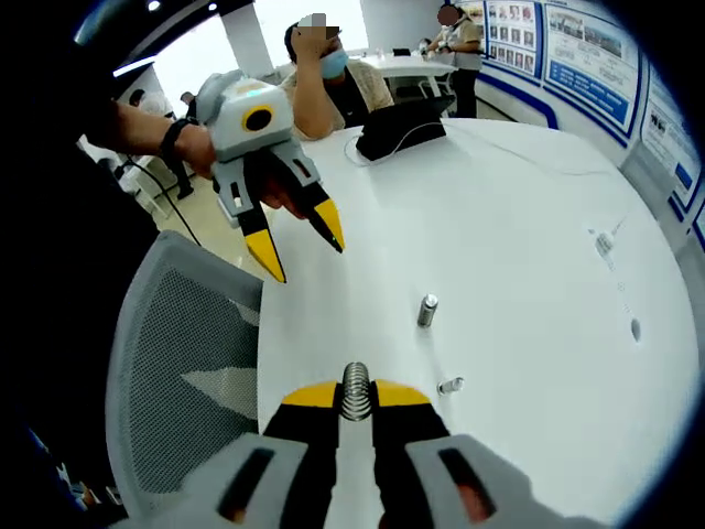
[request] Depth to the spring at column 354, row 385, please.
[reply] 11.5 centimetres
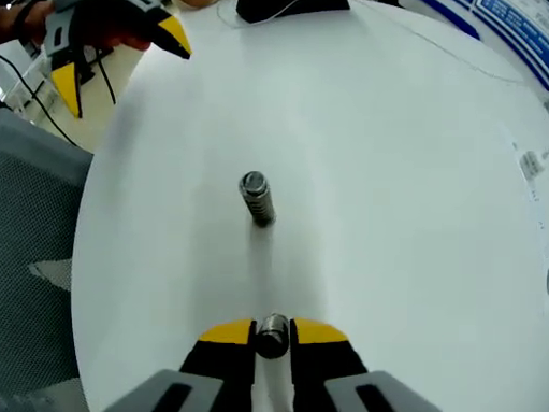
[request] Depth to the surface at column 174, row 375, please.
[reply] 4.9 centimetres
